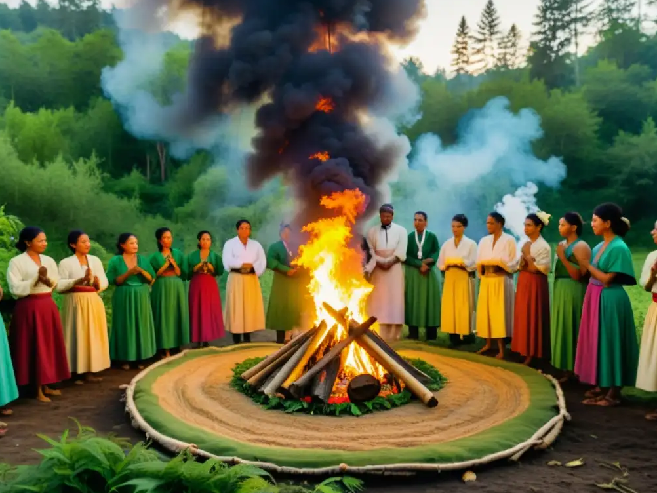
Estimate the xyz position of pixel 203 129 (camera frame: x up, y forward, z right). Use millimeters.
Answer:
(1729, 8193, -1845)

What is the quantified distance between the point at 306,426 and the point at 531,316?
3.82 metres

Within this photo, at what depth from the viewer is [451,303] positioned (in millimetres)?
8892

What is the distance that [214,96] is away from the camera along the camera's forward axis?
7533 mm

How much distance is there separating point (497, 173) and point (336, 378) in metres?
12.8

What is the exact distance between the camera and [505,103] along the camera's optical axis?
60.8ft

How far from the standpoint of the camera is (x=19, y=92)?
18.7 m

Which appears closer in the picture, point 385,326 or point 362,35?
point 362,35

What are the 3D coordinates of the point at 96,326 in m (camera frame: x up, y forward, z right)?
(-1.04, 7.22, -3.03)

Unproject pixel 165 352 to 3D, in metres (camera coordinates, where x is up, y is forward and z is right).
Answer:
(-1.60, 8.40, -2.47)

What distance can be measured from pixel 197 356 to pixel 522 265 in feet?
15.6

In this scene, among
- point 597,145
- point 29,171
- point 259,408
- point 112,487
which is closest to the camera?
point 112,487

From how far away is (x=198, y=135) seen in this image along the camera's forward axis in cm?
846

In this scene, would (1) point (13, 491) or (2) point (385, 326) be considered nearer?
(1) point (13, 491)

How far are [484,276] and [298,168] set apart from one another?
332cm

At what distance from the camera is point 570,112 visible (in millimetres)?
18588

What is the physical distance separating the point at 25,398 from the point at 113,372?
1.34 metres

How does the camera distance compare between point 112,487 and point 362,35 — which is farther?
point 362,35

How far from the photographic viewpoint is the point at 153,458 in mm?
3701

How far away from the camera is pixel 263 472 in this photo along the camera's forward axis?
12.3 ft

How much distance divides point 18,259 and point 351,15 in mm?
4978

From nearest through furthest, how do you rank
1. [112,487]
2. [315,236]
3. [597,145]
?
[112,487], [315,236], [597,145]

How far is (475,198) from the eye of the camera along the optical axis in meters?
17.6
